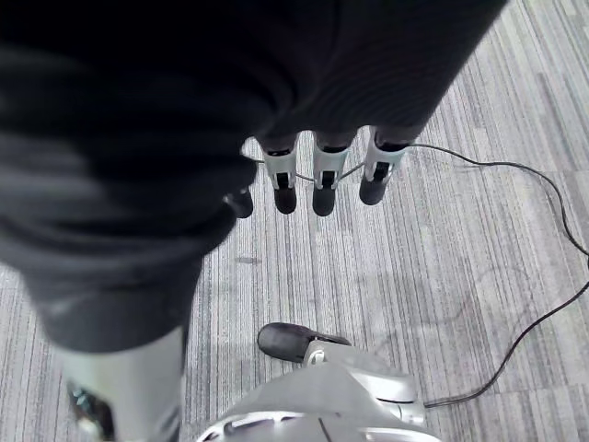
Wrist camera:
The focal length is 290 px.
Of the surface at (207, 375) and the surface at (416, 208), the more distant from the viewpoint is the surface at (416, 208).
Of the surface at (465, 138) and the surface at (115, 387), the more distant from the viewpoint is the surface at (465, 138).
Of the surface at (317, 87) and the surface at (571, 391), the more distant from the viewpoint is the surface at (571, 391).
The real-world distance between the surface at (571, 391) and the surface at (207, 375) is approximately 737 millimetres.
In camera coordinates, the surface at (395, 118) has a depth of 96 millimetres.
